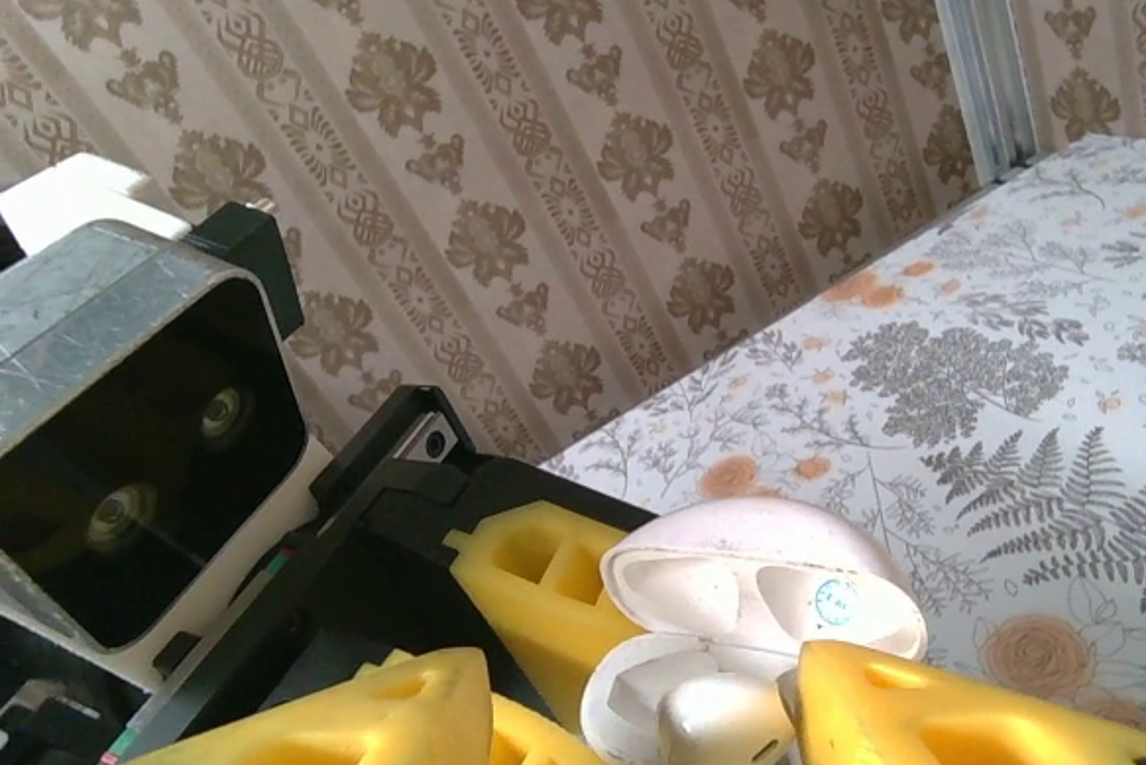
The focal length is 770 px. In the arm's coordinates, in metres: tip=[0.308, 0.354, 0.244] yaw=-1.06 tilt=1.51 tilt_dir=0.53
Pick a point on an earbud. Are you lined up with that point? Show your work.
Earbud: at (728, 728)
Where the gripper would land if lowered straight down: (667, 716)
Error right in the picture ≈ 0.007 m
Error up in the picture ≈ -0.005 m
Picture right, in the arm's axes = (cos(yaw), sin(yaw)) = (cos(-1.06), sin(-1.06)) = (0.489, -0.872)
Picture up, in the arm's axes = (-sin(yaw), cos(yaw)) = (0.872, 0.489)
Move = error right · picture right + error up · picture up = 0.007 · (0.489, -0.872) + (-0.005) · (0.872, 0.489) = (-0.001, -0.009) m
Goal = tip + move = (0.308, 0.354) + (-0.001, -0.009) = (0.307, 0.345) m
Length of the move = √((-0.001)² + (-0.009)²) = 0.009 m
Lined up (within 0.02 m)? 0.009 < 0.02, so yes
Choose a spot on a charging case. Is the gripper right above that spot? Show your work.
Charging case: at (736, 581)
Where the gripper would land if lowered straight down: (667, 716)
Error right in the picture ≈ 0.012 m
Error up in the picture ≈ 0.016 m
Picture right, in the arm's axes = (cos(yaw), sin(yaw)) = (cos(-1.06), sin(-1.06)) = (0.489, -0.872)
Picture up, in the arm's axes = (-sin(yaw), cos(yaw)) = (0.872, 0.489)
Move = error right · picture right + error up · picture up = 0.012 · (0.489, -0.872) + 0.016 · (0.872, 0.489) = (0.020, -0.003) m
Goal = tip + move = (0.308, 0.354) + (0.020, -0.003) = (0.328, 0.351) m
Length of the move = √(0.020² + (-0.003)²) = 0.02022 m
Lined up (within 0.02 m)? 0.02022 ≥ 0.02, so no
